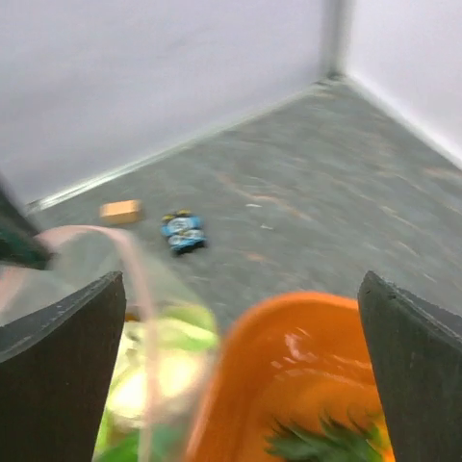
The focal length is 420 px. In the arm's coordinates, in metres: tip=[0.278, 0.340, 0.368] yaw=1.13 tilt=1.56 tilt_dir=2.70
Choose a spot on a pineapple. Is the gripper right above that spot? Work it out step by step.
Pineapple: at (354, 443)
Going straight down, the gripper lands: below the picture
Gap right in the picture ≈ 0.080 m
Gap up in the picture ≈ 0.002 m
Picture right, in the arm's axes = (cos(yaw), sin(yaw)) = (cos(1.13), sin(1.13)) = (0.427, 0.904)
Picture up, in the arm's axes = (-sin(yaw), cos(yaw)) = (-0.904, 0.427)
Move = gap right × picture right + gap up × picture up = 0.080 × (0.427, 0.904) + 0.002 × (-0.904, 0.427) = (0.032, 0.073) m
Target = tip + move = (0.278, 0.340) + (0.032, 0.073) = (0.310, 0.413) m
Length of the move = √(0.032² + 0.073²) = 0.080 m
Lined up (within 0.02 m)? 0.080 ≥ 0.02, so no
